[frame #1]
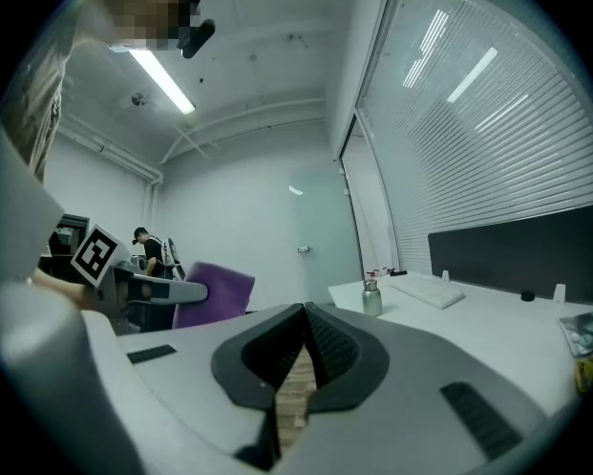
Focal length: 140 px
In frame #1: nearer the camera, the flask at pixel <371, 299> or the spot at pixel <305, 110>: The flask at pixel <371, 299>
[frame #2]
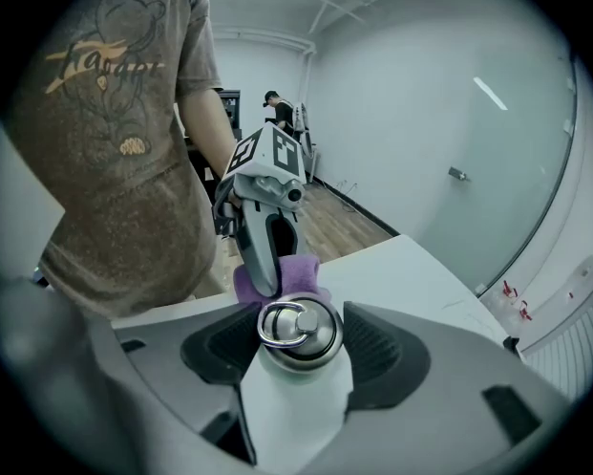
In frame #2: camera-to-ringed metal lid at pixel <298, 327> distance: 0.07 meters
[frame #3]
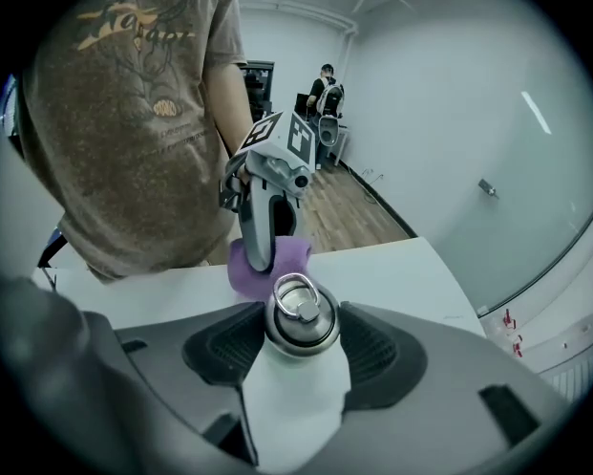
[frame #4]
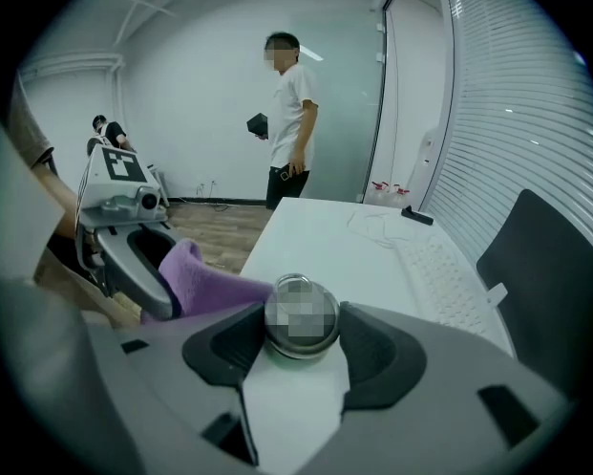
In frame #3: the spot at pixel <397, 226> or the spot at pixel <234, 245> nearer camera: The spot at pixel <234, 245>
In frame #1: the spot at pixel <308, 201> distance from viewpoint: 2.23 meters
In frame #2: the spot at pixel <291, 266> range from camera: 0.13 meters
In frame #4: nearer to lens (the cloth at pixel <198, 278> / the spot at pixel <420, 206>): The cloth at pixel <198, 278>
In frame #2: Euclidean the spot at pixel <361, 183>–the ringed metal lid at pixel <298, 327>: 2.34 meters
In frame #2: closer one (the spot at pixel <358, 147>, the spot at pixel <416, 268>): The spot at pixel <416, 268>
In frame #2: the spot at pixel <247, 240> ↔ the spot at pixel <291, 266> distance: 0.05 meters
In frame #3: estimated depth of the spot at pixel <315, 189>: 2.18 meters
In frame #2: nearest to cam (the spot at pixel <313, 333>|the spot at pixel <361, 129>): The spot at pixel <313, 333>
